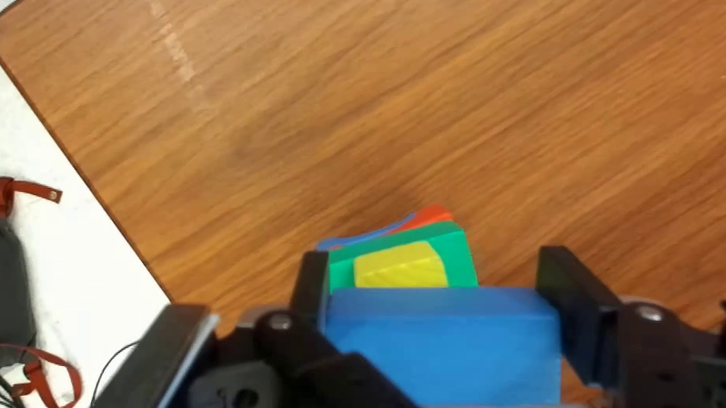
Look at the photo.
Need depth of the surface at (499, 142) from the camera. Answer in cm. 29.9 centimetres
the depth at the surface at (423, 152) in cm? 29.8 centimetres
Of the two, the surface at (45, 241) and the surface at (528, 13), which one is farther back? the surface at (45, 241)
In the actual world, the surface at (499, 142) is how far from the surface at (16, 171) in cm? 96.2 centimetres
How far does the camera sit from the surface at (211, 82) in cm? 28.9 centimetres
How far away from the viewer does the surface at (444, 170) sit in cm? 30.0 centimetres
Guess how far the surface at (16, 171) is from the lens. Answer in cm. 98.4 centimetres
